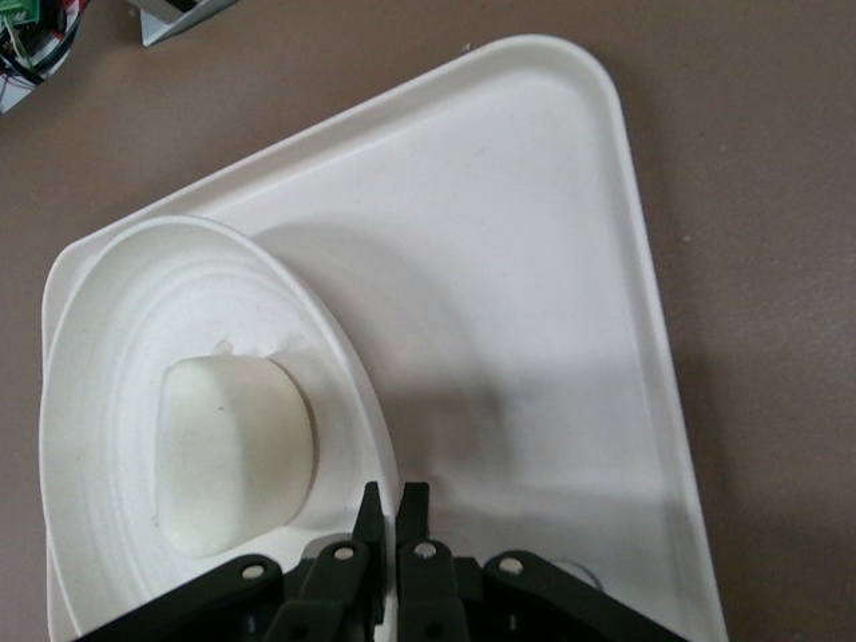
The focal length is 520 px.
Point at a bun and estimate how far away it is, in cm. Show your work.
Position in the image: (230, 451)
Endpoints: (235, 356), (235, 546)
Size in pixels = 546 - 356 = 190 px
Physical size ≈ 6.3 cm
Depth = focal length × physical size / size in pixels = 520 × 6.3 / 190 = 17.2 cm
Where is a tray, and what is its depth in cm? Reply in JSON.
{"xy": [535, 336], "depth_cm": 15.7}
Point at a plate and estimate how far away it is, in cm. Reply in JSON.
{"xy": [95, 373], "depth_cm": 22.5}
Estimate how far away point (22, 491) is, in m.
0.30
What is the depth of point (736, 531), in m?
0.13
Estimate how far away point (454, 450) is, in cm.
16.8
